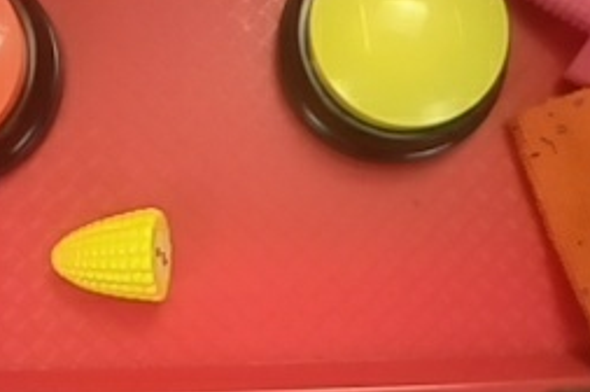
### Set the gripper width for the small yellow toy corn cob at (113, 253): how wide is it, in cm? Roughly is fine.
3 centimeters

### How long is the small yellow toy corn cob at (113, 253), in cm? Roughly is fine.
5 centimeters

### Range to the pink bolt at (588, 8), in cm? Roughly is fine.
30 centimeters

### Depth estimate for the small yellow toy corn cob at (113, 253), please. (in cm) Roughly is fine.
27 centimeters

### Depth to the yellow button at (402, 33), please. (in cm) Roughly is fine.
28 centimeters

